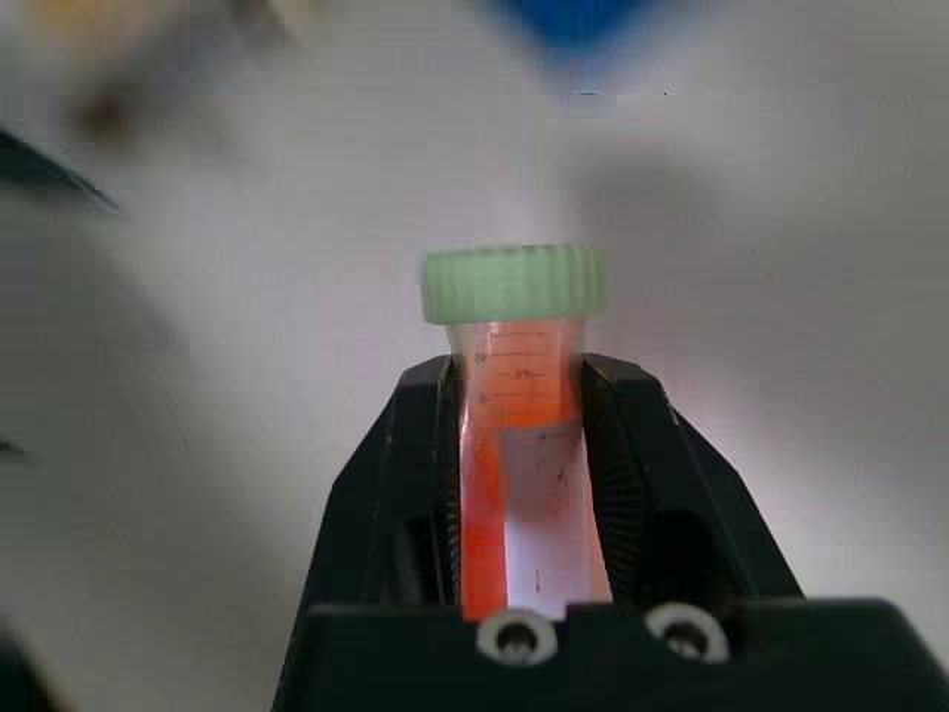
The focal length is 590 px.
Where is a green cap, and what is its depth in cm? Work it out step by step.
Location: (516, 285)
Endpoints: (511, 245), (515, 320)
Size in the image = √((515 - 511)² + (320 - 245)²) = 75 px
True size ≈ 1.2 cm
Depth = focal length · true size / size in the image = 590 · 1.2 / 75 = 9.4 cm
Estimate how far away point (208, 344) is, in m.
0.20
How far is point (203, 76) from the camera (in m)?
0.21
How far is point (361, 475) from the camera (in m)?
0.07
